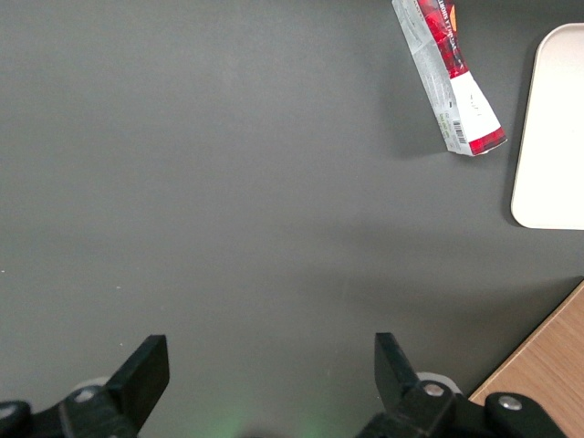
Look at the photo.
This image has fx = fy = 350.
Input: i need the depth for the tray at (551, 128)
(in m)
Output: About 0.478 meters
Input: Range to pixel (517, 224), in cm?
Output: About 51.6 centimeters
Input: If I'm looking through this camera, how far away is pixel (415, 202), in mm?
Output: About 522 millimeters
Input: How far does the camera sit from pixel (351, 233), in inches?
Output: About 21.4 inches
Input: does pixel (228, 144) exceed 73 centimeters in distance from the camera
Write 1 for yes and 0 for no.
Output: 0
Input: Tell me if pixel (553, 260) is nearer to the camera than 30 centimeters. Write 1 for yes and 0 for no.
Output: 0
